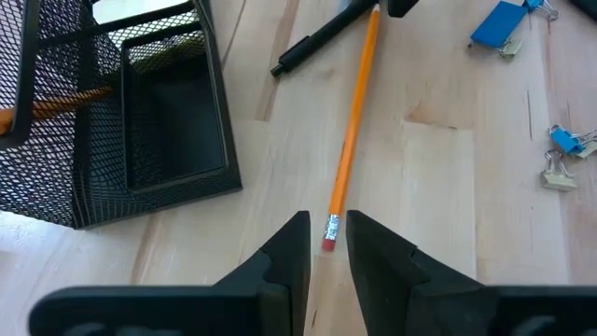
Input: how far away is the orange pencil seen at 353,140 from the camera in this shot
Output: Roughly 191 mm
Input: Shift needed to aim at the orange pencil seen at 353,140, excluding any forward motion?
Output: 22 mm to the right / 8 mm up
